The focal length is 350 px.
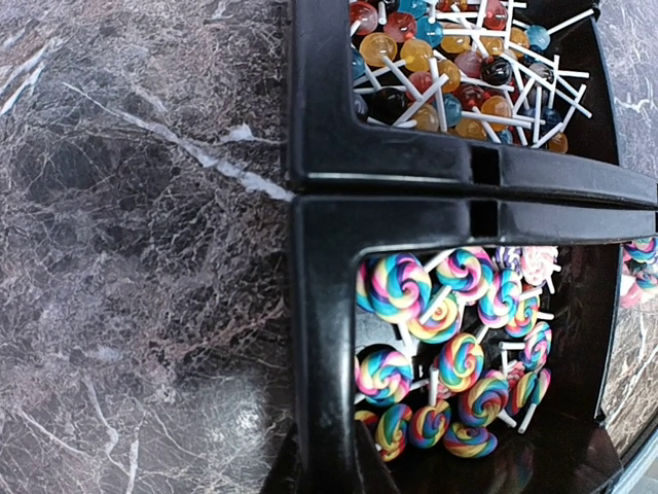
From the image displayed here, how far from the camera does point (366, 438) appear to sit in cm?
7.7

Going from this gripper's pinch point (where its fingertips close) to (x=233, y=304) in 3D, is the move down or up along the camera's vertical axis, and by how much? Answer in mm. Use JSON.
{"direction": "up", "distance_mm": 33}

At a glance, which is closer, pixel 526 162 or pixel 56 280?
pixel 526 162

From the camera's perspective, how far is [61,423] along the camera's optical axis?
0.110m

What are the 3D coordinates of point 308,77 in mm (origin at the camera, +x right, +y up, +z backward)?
(-2, 27, -51)

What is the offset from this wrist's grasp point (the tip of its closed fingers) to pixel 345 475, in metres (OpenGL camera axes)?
(0.003, 0.008, 0.031)

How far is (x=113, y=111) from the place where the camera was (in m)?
0.111

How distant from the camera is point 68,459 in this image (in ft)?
0.364

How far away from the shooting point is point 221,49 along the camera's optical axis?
0.119 meters

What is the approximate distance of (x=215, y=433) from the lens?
128mm

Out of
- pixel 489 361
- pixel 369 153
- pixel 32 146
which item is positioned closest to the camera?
pixel 369 153

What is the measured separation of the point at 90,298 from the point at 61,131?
0.216ft

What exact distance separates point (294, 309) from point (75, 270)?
0.104m

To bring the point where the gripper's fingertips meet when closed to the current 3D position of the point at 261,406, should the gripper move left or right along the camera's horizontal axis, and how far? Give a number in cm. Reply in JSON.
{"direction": "left", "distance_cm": 2.6}

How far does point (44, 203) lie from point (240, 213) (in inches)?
3.11

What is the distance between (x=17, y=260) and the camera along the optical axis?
0.104 metres

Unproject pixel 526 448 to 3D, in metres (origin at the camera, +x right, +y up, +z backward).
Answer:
(0.098, -0.095, -0.129)

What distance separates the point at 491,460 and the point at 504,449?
0.037 ft

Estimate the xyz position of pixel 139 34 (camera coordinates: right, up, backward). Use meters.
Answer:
(-0.072, 0.085, -0.110)

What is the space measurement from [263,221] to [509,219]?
0.087 m

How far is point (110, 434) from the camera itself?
11.6 centimetres

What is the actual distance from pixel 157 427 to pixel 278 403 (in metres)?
0.052

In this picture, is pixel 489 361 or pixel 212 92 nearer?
pixel 212 92

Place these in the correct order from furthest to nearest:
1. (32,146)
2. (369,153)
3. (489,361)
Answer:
(489,361) > (32,146) > (369,153)

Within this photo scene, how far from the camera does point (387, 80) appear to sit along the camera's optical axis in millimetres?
125

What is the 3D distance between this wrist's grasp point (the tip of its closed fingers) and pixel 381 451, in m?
0.050

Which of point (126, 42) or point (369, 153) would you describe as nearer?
point (369, 153)
